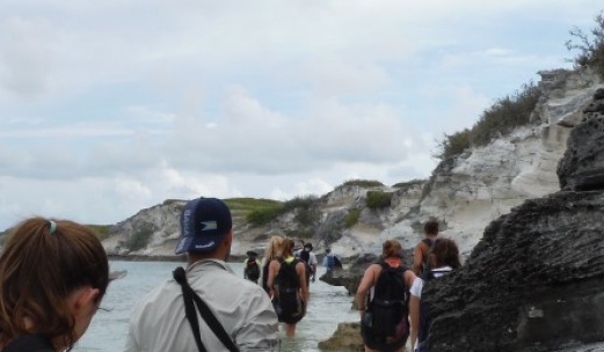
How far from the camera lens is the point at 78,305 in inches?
108

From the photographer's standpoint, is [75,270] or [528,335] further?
[528,335]

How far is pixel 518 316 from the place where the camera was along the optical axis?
16.7 feet

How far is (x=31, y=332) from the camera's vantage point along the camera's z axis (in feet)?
8.61

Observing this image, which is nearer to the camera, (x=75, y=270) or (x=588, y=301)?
(x=75, y=270)

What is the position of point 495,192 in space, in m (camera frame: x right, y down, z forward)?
(4.72, 0.41, 26.03)

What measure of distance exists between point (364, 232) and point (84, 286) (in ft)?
173

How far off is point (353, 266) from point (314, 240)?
101 feet

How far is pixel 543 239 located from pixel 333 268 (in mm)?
44484

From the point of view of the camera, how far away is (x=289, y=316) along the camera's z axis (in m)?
18.2

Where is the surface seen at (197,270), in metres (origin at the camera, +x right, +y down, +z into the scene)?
(-0.51, 0.46, 5.23)

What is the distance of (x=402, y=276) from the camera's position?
11802 mm

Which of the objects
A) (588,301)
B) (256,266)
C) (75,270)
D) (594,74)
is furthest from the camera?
(256,266)

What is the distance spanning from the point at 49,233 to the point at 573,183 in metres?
3.44

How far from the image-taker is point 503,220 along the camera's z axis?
5.26 metres

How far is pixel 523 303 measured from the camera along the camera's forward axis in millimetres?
5086

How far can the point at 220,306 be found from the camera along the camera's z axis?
504 cm

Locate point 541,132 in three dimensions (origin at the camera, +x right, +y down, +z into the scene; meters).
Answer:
(3.89, -0.70, 17.36)

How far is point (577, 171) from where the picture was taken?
5.46 metres

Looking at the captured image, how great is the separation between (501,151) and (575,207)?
77.7 ft

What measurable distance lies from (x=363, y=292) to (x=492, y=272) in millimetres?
6875

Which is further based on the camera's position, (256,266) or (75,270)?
(256,266)

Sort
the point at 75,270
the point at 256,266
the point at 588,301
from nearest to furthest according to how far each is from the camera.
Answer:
the point at 75,270 < the point at 588,301 < the point at 256,266
